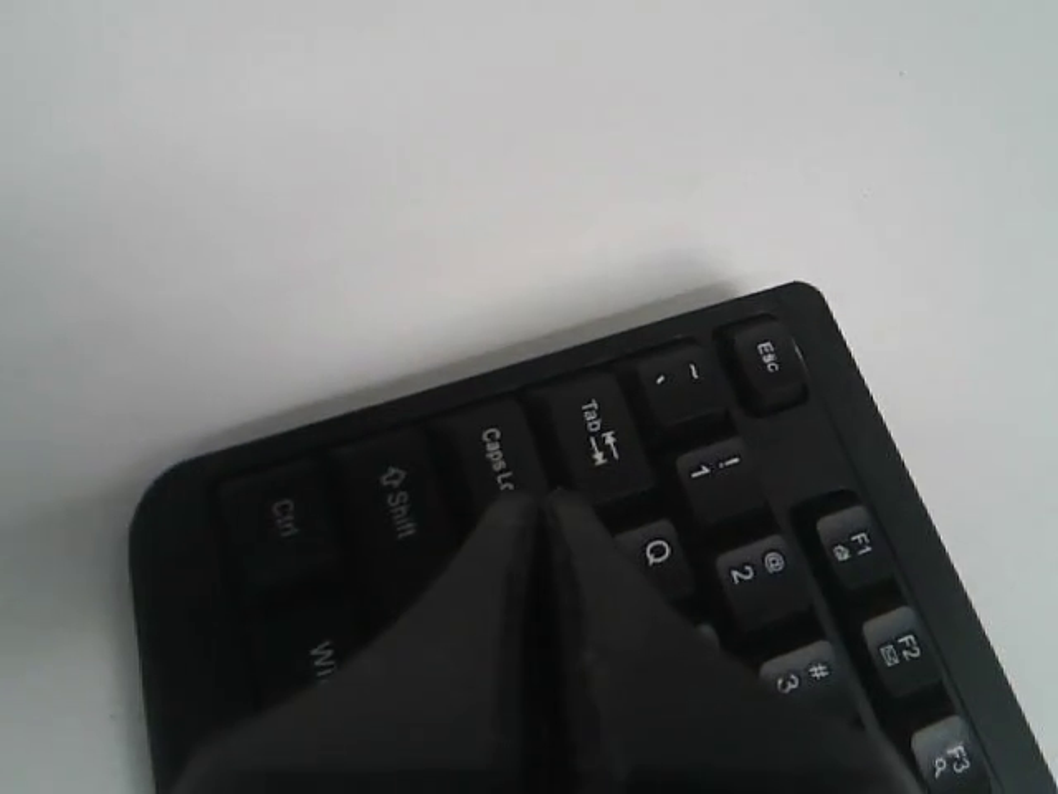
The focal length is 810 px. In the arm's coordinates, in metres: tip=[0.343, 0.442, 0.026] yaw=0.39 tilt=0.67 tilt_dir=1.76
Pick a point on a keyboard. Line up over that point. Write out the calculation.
Keyboard: at (729, 480)
Where the gripper would land: (499, 597)
Gap right in the image ≈ 0.039 m
Gap up in the image ≈ 0.022 m
Image right, in the arm's axes = (cos(yaw), sin(yaw)) = (cos(0.39), sin(0.39)) = (0.925, 0.380)
Image up, in the arm's axes = (-sin(yaw), cos(yaw)) = (-0.380, 0.925)
Move = gap right · image right + gap up · image up = 0.039 · (0.925, 0.380) + 0.022 · (-0.380, 0.925) = (0.028, 0.035) m
Goal = tip + move = (0.343, 0.442) + (0.028, 0.035) = (0.371, 0.477) m
Length of the move = √(0.028² + 0.035²) = 0.045 m
Lined up before moving (within 0.02 m)? 0.045 ≥ 0.02, so no
